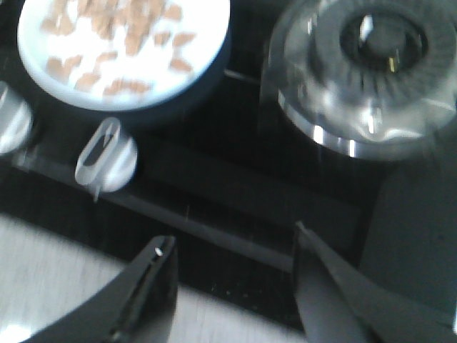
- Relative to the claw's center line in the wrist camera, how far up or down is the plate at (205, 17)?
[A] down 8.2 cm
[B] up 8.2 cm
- [B] up 8.2 cm
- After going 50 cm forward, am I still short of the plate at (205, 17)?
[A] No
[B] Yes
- [A] No
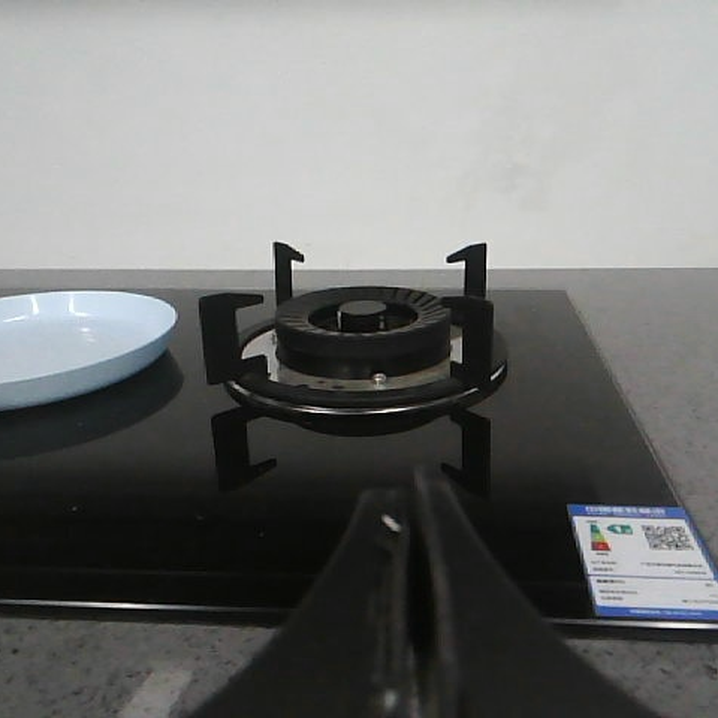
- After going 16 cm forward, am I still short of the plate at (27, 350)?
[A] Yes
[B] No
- [A] Yes
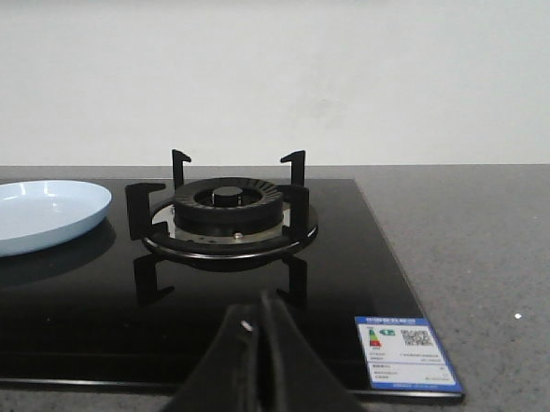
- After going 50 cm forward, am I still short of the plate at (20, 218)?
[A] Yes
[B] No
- [B] No
